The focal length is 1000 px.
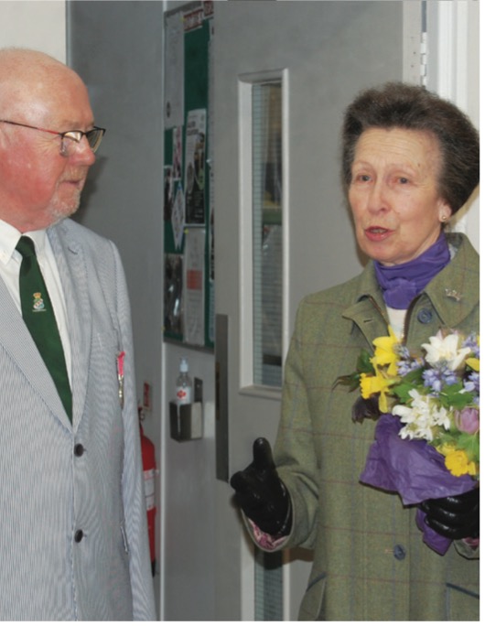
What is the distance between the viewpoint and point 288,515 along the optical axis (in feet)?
6.49

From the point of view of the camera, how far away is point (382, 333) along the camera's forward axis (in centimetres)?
198

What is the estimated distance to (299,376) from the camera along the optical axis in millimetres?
2098

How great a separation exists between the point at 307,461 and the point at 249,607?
971 mm

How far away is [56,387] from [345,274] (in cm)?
89

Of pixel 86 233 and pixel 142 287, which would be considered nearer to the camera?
pixel 86 233

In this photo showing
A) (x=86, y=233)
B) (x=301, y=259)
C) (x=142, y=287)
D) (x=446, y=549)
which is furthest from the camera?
(x=142, y=287)

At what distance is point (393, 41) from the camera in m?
2.33

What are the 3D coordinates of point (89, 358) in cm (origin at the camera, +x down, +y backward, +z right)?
(9, -198, -30)

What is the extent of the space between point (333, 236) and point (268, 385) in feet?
1.67

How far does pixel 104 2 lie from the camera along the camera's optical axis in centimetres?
434

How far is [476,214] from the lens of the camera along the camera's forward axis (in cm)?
233

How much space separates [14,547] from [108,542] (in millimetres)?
250

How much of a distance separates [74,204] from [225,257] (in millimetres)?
939

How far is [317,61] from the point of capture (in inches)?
100.0

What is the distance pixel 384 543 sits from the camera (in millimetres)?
1944

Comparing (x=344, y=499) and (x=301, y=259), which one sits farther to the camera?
(x=301, y=259)

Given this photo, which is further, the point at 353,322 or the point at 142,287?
the point at 142,287

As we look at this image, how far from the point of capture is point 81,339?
6.46ft

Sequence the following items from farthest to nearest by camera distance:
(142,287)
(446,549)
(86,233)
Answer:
(142,287)
(86,233)
(446,549)

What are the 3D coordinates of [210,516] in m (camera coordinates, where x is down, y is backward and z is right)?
(0.74, -3.63, -0.12)

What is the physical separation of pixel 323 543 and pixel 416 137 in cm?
84

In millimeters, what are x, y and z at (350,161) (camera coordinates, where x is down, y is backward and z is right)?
(-320, -2111, 228)
